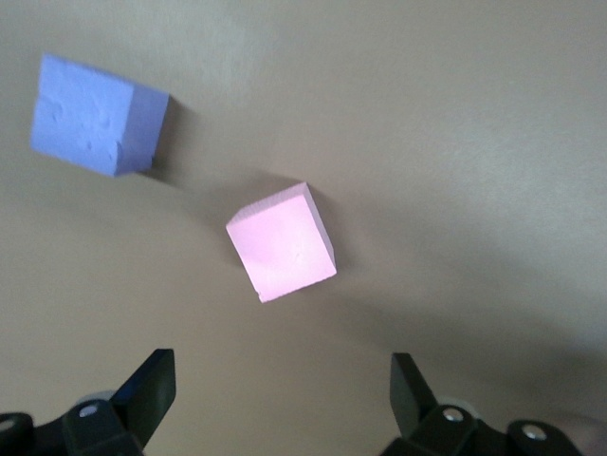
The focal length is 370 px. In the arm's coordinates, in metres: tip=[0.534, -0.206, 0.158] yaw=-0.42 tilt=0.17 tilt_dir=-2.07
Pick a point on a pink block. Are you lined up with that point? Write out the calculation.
Pink block: at (279, 237)
Spot straight below the gripper: (293, 281)
Error right in the picture ~ -0.009 m
Error up in the picture ~ 0.034 m
Picture right, in the arm's axes = (cos(yaw), sin(yaw)) = (cos(-0.42), sin(-0.42)) = (0.913, -0.408)
Picture up, in the arm's axes = (-sin(yaw), cos(yaw)) = (0.408, 0.913)
Move = error right * picture right + error up * picture up = -0.009 * (0.913, -0.408) + 0.034 * (0.408, 0.913) = (0.006, 0.035) m
Goal = tip + move = (0.534, -0.206) + (0.006, 0.035) = (0.540, -0.171) m
Length of the move = sqrt(0.006**2 + 0.035**2) = 0.036 m
Lined up (within 0.02 m)? 0.036 >= 0.02, so no
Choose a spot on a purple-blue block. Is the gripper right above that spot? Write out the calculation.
Purple-blue block: at (98, 119)
Spot straight below the gripper: (293, 281)
Error right in the picture ~ -0.123 m
Error up in the picture ~ 0.115 m
Picture right, in the arm's axes = (cos(yaw), sin(yaw)) = (cos(-0.42), sin(-0.42)) = (0.913, -0.408)
Picture up, in the arm's axes = (-sin(yaw), cos(yaw)) = (0.408, 0.913)
Move = error right * picture right + error up * picture up = -0.123 * (0.913, -0.408) + 0.115 * (0.408, 0.913) = (-0.065, 0.155) m
Goal = tip + move = (0.534, -0.206) + (-0.065, 0.155) = (0.469, -0.051) m
Length of the move = sqrt((-0.065)**2 + 0.155**2) = 0.168 m
Lined up (within 0.02 m)? 0.168 >= 0.02, so no
